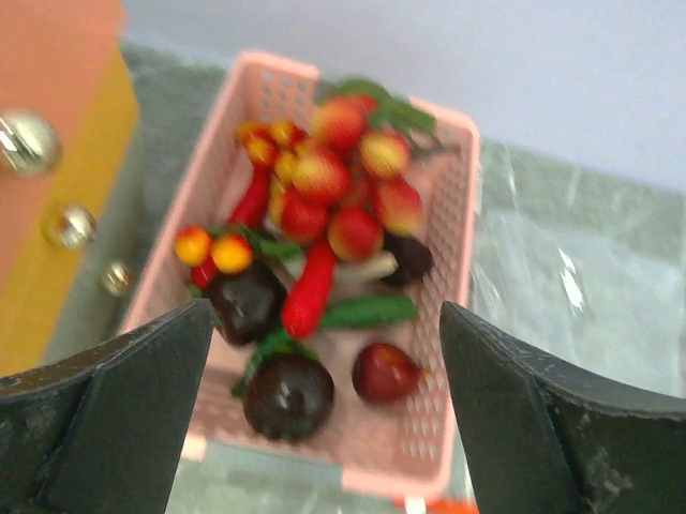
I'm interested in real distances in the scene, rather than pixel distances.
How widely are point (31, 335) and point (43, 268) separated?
0.035 m

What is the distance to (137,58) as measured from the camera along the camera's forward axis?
16.18 inches

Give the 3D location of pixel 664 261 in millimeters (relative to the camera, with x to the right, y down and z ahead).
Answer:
(352, 2, 453)

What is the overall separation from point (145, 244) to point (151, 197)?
0.147 ft

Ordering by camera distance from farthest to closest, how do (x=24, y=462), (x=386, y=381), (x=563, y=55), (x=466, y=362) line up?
(x=563, y=55)
(x=386, y=381)
(x=466, y=362)
(x=24, y=462)

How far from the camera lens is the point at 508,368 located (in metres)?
0.094

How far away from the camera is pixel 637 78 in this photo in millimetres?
367

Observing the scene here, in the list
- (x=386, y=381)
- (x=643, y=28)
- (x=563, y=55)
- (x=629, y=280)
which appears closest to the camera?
(x=386, y=381)

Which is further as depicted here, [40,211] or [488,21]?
[488,21]

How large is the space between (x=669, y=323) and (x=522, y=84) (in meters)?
0.286

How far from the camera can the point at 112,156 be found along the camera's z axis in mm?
244

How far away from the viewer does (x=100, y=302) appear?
278 millimetres

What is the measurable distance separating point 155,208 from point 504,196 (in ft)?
1.120

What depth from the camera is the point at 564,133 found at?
1.456 feet

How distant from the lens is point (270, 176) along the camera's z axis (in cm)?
35.5

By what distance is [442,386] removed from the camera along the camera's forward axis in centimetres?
28.1

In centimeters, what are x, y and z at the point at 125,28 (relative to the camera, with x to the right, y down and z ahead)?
(-21.4, -23.0, 41.2)

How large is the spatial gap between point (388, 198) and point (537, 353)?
21.0cm

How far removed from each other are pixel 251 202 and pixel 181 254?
8.6 centimetres

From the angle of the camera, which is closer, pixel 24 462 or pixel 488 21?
pixel 24 462

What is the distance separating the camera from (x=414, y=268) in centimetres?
34.1

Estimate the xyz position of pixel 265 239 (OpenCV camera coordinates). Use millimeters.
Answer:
(-61, -16, 335)

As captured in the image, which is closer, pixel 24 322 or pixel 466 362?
pixel 466 362
